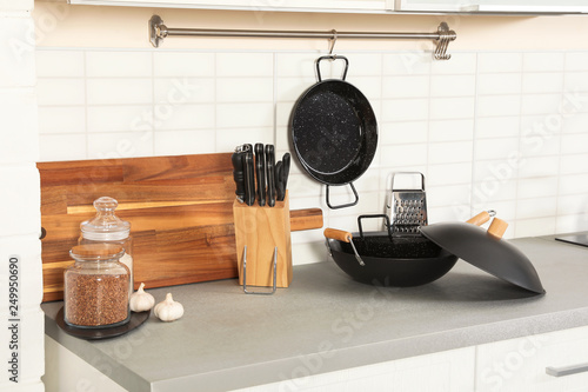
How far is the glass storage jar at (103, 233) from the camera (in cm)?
175.6
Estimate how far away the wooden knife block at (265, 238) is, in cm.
191.4
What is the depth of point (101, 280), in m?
1.631
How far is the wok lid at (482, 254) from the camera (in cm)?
184.2
